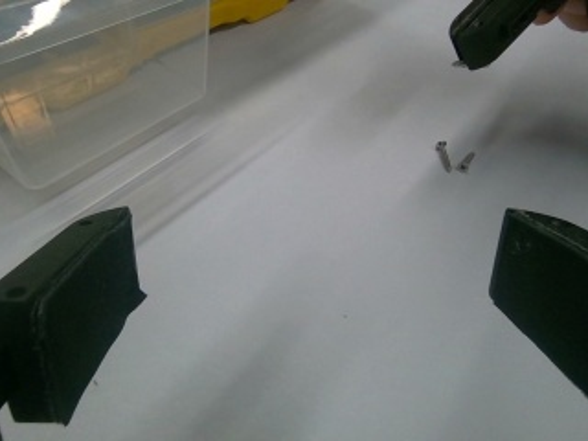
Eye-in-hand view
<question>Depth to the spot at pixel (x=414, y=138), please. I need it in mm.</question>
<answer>278</answer>
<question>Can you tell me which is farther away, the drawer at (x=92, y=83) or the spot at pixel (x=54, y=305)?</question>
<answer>drawer at (x=92, y=83)</answer>
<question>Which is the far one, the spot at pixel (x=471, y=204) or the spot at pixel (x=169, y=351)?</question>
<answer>spot at pixel (x=471, y=204)</answer>
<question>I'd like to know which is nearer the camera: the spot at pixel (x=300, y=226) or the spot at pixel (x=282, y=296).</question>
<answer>spot at pixel (x=282, y=296)</answer>
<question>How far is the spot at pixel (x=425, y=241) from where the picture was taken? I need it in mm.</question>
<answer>220</answer>
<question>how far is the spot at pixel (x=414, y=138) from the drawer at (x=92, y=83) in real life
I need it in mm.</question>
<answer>203</answer>
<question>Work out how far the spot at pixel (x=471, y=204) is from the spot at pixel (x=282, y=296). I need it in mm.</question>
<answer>134</answer>
